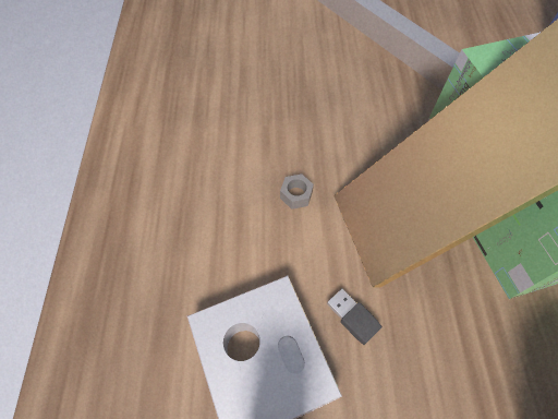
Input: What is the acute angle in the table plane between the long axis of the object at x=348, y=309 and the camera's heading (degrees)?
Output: 41
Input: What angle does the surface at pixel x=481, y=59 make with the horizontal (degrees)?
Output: 0
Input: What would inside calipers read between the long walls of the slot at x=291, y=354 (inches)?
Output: 0.4
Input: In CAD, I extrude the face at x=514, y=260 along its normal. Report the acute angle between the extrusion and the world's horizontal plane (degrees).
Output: 0
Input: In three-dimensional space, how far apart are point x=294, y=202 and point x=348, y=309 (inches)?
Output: 2.9
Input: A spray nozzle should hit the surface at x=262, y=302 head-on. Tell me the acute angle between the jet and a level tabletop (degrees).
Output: 90
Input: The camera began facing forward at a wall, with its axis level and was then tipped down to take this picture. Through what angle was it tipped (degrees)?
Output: 61
